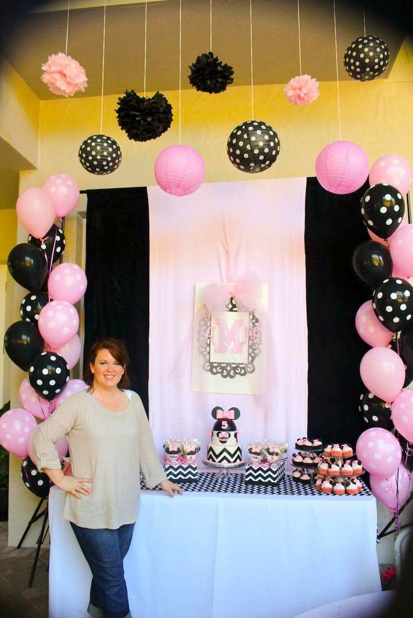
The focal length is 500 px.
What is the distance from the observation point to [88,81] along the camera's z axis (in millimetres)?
3463

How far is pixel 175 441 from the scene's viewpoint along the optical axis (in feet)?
9.37

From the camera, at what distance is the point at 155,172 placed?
2691mm

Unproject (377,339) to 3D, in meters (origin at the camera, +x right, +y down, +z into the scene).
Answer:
(0.93, 0.17, 2.70)

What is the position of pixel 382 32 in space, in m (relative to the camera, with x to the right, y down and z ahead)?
(0.90, -1.42, 2.54)

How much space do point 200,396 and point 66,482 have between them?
3.99 feet

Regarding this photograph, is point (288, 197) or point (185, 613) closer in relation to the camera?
point (185, 613)

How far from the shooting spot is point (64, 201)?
3098 mm

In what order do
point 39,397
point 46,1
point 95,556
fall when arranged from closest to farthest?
point 46,1 → point 95,556 → point 39,397

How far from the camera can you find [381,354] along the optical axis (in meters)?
2.57

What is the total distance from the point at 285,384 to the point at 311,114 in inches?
73.5

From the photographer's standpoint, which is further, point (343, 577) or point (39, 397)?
point (39, 397)

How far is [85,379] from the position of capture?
7.41 feet

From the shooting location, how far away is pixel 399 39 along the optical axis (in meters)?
2.39

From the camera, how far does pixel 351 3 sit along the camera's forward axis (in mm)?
1554

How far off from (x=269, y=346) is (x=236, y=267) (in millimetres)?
551

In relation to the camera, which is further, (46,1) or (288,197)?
(288,197)

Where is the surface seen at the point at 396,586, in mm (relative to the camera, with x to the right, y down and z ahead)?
(173, 253, 450)

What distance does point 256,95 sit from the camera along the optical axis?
348 cm

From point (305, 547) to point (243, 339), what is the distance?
4.10ft

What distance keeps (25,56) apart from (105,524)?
2.83 meters

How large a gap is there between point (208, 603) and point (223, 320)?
155 cm

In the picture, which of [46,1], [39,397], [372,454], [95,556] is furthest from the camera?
[39,397]
